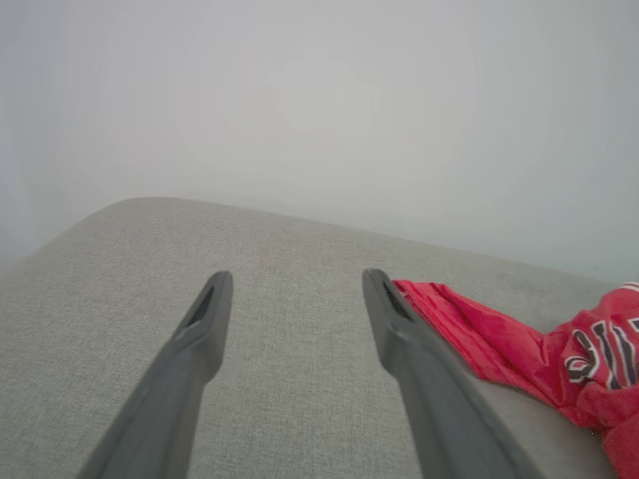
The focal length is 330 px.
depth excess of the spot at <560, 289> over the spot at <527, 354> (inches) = 4.4
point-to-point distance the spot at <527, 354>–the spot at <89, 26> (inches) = 27.5
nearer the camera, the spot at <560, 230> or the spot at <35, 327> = spot at <35, 327>
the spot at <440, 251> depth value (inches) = 16.6
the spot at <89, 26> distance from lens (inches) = 17.9
